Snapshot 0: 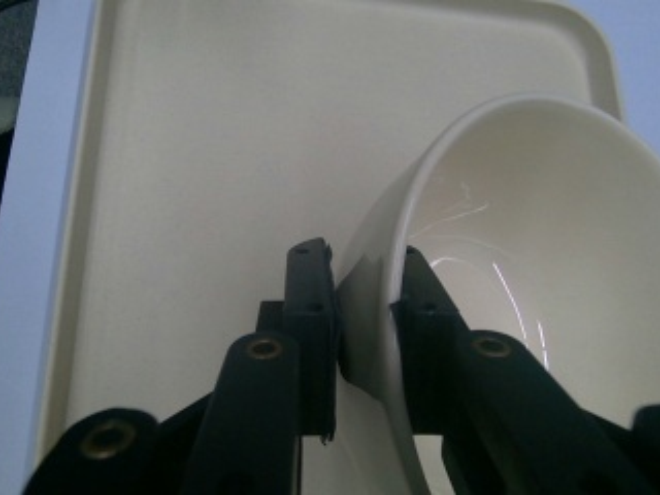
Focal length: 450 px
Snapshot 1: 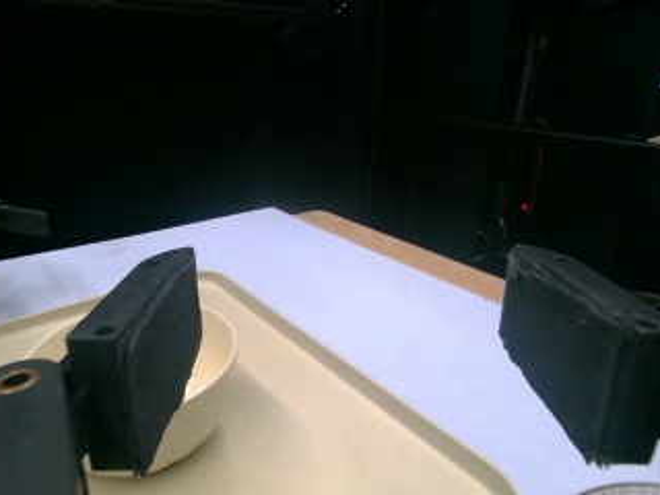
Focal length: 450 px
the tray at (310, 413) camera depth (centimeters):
30.7
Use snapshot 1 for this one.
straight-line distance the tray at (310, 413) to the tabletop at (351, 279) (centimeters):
22.3
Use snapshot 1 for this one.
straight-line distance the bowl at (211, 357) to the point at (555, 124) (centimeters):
201.7
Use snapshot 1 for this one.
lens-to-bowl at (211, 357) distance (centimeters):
31.3
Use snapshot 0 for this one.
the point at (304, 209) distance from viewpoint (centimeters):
20.9
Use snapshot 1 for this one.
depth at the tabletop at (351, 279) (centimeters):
51.2
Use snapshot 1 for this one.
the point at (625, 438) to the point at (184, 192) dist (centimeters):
123.0
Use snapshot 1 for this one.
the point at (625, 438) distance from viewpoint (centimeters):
7.0
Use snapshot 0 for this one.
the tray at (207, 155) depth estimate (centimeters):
20.5
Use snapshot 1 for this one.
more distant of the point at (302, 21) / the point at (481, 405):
point at (302, 21)
